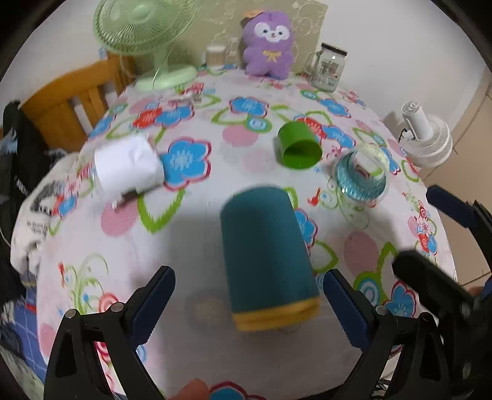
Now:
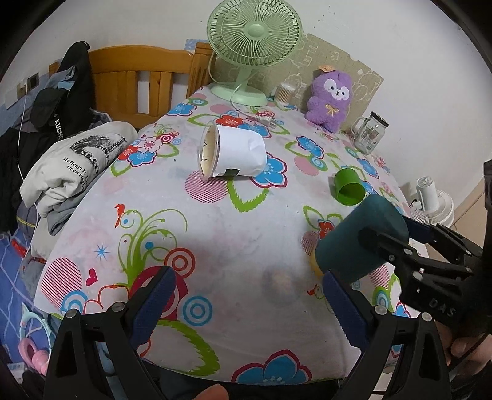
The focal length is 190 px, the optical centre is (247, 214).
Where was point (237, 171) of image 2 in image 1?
[135, 189]
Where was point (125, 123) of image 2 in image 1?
[72, 155]
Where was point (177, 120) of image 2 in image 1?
[95, 144]
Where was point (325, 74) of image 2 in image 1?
[253, 20]
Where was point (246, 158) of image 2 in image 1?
[135, 173]
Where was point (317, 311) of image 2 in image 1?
[263, 334]
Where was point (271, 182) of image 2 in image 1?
[189, 177]
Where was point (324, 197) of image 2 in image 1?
[266, 168]
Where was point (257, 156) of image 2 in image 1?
[147, 164]
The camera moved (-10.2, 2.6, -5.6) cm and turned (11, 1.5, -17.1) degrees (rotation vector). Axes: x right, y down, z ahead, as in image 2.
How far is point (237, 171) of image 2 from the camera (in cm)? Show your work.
Match in image 1: (135, 189)
Lens distortion: too large to triangulate
Estimated depth ≈ 23.1 cm
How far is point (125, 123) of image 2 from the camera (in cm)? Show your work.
Match in image 1: (72, 155)
Lens distortion: too large to triangulate
Estimated depth ≈ 47.9 cm
